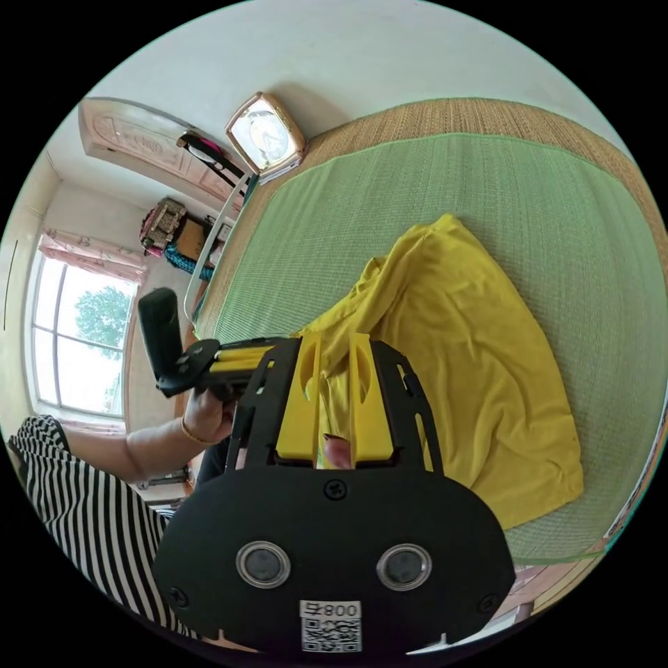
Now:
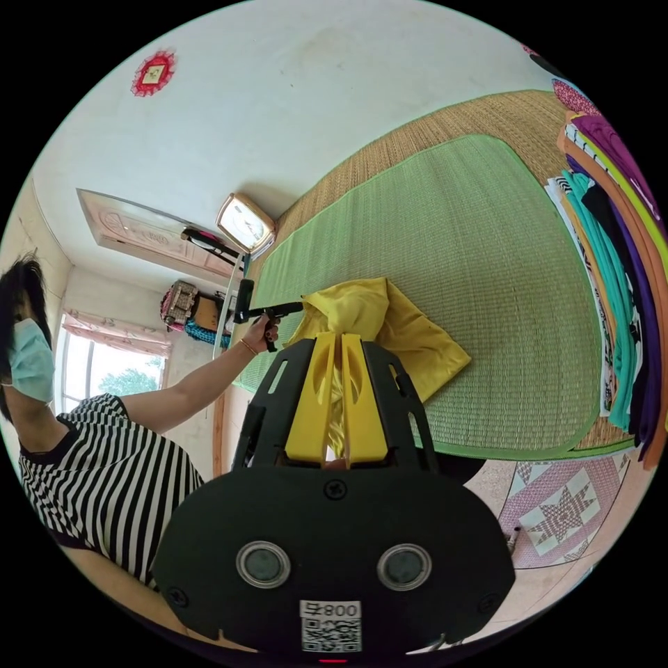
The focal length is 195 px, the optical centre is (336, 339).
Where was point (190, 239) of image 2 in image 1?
[187, 147]
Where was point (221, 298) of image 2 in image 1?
[211, 224]
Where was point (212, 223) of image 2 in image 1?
[220, 128]
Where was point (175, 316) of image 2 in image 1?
[154, 239]
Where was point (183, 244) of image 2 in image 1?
[179, 154]
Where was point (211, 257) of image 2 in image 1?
[209, 173]
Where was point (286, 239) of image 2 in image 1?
[320, 164]
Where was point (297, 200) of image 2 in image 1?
[349, 121]
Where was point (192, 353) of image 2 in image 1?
[168, 282]
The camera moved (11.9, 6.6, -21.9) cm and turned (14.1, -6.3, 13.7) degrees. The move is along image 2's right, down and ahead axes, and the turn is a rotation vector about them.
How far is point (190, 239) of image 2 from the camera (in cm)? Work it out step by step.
Match in image 1: (187, 147)
Lens distortion: too large to triangulate
Depth: about 100.8 cm
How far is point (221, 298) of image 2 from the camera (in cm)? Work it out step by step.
Match in image 1: (211, 224)
Lens distortion: too large to triangulate
Depth: about 211.4 cm
